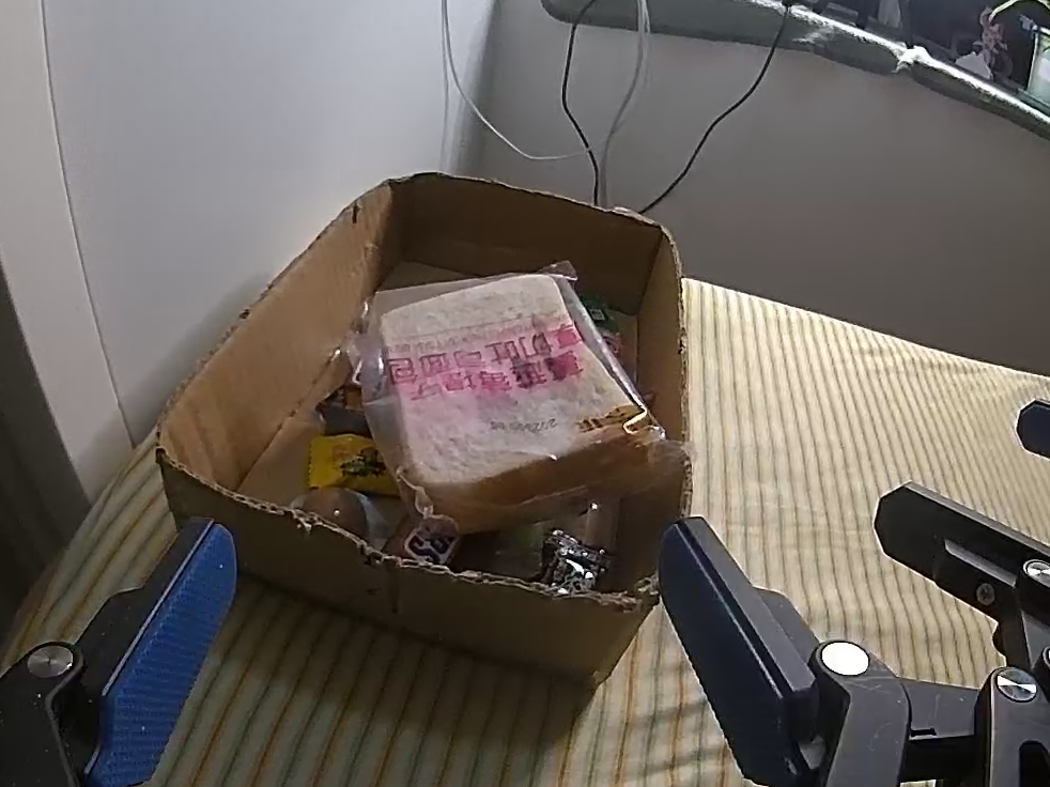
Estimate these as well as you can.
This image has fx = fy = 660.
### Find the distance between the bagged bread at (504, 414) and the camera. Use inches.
about 8.5 in

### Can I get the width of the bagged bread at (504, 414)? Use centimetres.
about 9.2 cm

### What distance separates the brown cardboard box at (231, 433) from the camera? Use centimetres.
about 24.9 cm

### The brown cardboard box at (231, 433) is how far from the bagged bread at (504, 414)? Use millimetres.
about 109 mm

